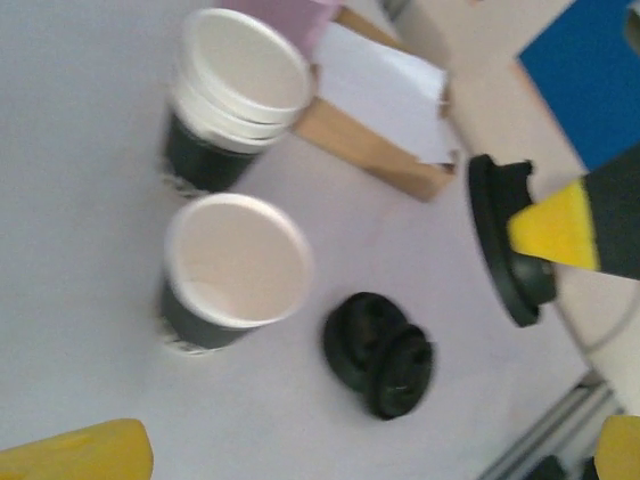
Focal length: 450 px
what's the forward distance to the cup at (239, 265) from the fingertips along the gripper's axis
20.0 centimeters.
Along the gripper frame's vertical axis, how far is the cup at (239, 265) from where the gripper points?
Down: 5.2 centimeters.
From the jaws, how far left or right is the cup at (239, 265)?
Left: 8.6 centimeters.
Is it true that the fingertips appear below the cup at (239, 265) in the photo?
Yes.
